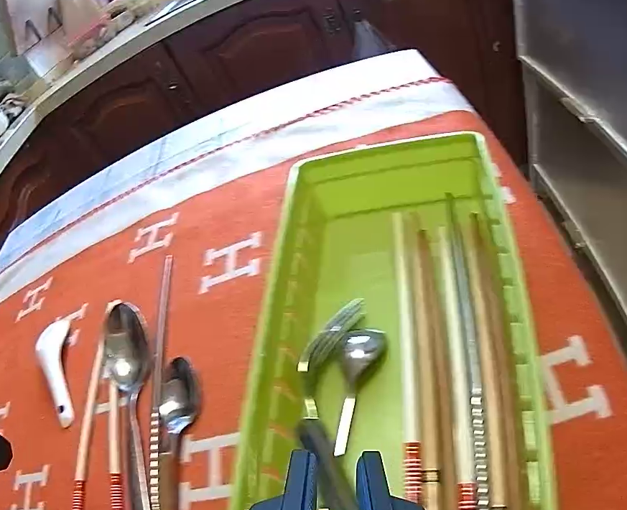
Measured from the camera, the farther of pixel 447,233 and pixel 595,330 is pixel 447,233.
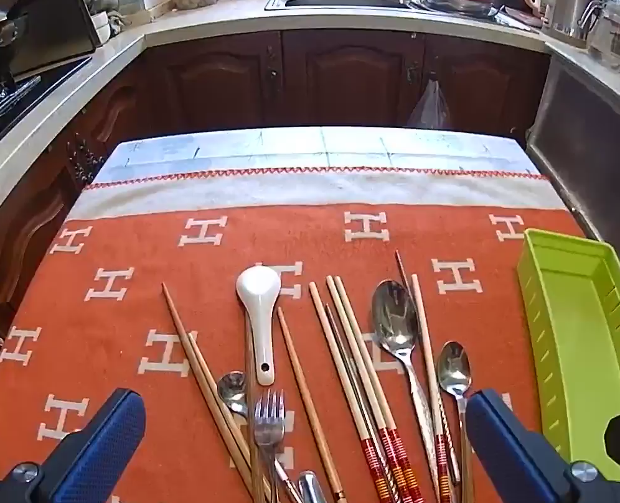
Measured from the camera, the farther of pixel 479,178 and pixel 160,288 is pixel 479,178.
